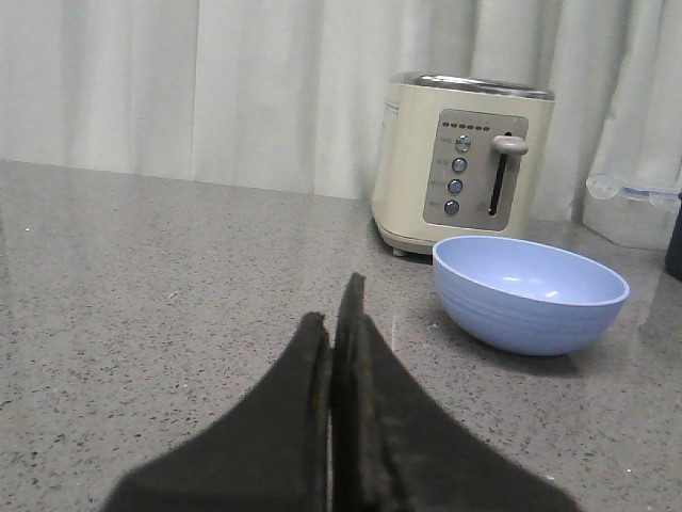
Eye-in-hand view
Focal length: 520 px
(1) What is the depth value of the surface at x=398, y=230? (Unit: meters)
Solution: 0.525 meters
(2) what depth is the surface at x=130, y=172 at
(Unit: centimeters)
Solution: 77.6 centimeters
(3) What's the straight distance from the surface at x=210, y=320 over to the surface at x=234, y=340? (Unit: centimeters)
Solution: 3.4 centimeters
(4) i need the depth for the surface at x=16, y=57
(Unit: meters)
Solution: 0.730 meters
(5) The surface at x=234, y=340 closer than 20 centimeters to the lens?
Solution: no
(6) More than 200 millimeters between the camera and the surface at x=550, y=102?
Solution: yes
